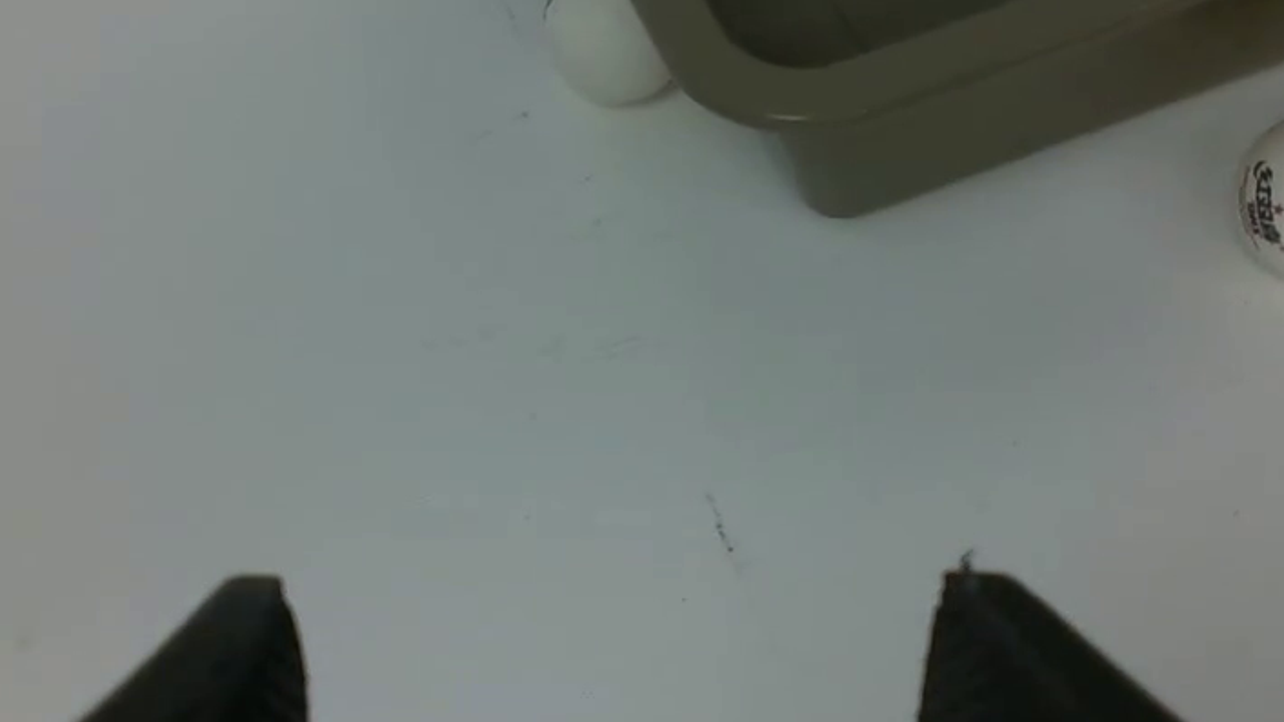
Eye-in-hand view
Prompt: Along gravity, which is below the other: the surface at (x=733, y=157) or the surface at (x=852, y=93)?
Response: surface at (x=733, y=157)

